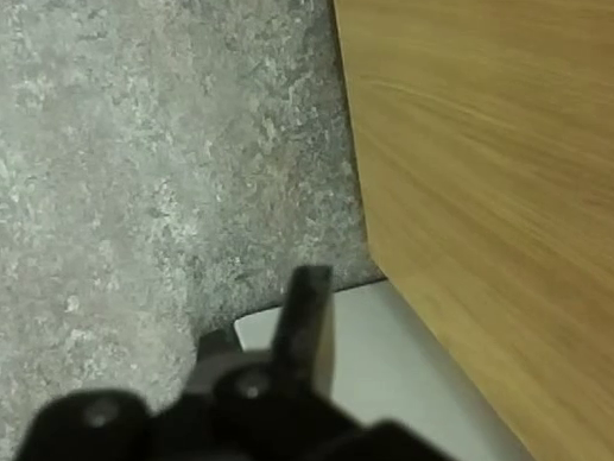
**Need depth of pixel (140, 368) from the camera.**
964mm

**Please tell me whether pixel (149, 65) or pixel (371, 427) is farther from the camera.**
pixel (149, 65)

**How far is pixel (140, 368) away from pixel (586, 157)?**
694mm

**Estimate depth: pixel (423, 386).**
747mm

**For this image, is the camera closer to pixel (356, 455) or not, when compared with pixel (586, 157)? Yes or no?**
yes

**Pixel (371, 427) to pixel (506, 342), how far?**
441mm

**What distance separates pixel (506, 342) from the camera?**
523mm

